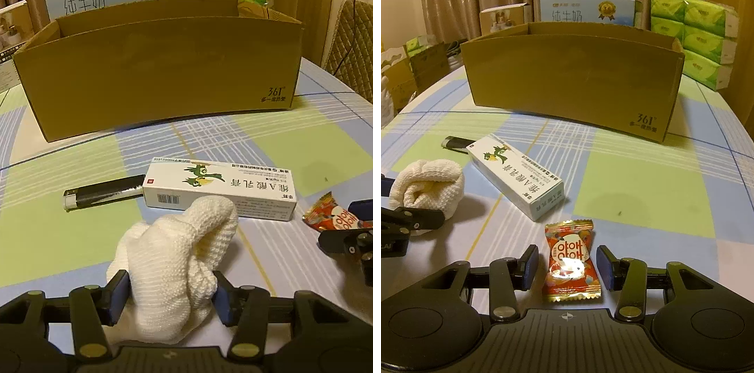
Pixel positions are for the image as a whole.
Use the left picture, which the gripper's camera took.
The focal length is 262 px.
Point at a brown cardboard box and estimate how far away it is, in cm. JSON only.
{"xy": [162, 74], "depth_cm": 25.5}
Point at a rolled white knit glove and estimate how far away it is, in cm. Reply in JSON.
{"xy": [176, 266], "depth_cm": 12.2}
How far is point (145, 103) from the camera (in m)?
0.283
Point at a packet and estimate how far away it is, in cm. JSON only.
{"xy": [328, 214], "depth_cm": 18.7}
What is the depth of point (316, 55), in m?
0.794
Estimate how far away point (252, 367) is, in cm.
5.4
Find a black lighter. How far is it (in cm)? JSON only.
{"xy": [103, 197], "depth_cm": 22.9}
